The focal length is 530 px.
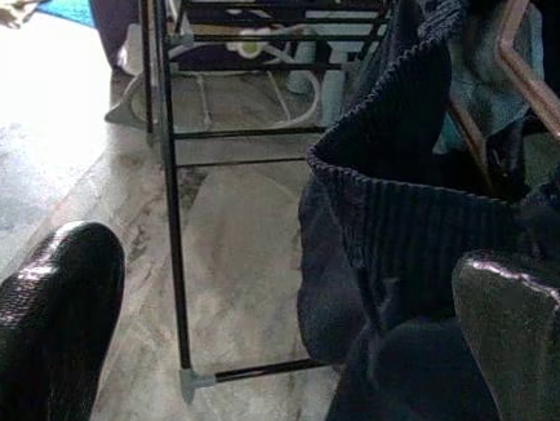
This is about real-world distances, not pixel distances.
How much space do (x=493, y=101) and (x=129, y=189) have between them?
1.077 meters

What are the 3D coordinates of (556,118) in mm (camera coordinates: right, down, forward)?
(98, -32, 190)

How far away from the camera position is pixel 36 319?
0.065 m

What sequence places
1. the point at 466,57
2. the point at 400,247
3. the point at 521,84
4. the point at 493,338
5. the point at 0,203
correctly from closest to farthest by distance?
the point at 493,338, the point at 400,247, the point at 521,84, the point at 466,57, the point at 0,203

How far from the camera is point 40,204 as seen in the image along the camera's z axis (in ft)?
3.781

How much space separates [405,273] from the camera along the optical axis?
17.2cm

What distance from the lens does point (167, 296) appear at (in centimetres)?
98.8

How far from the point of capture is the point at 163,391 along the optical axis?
2.760ft

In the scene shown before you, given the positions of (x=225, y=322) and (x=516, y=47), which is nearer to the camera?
(x=516, y=47)

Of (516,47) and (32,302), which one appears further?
(516,47)

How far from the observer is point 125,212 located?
1158mm

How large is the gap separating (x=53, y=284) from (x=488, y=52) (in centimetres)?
22.8

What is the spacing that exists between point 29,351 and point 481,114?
9.20 inches

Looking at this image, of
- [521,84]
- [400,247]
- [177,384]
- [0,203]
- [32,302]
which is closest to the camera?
[32,302]

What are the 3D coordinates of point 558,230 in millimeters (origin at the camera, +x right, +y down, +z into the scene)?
(73, 5, 141)

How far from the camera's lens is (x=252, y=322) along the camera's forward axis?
3.188 feet

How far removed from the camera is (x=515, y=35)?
0.750 ft

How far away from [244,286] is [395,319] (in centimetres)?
87.8

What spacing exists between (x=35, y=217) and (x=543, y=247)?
114.3 cm

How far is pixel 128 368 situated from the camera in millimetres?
864

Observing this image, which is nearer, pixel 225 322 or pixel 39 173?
pixel 225 322

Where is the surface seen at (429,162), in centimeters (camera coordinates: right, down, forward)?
(6.6, -2.1, 23.7)

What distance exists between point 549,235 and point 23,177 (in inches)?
50.12
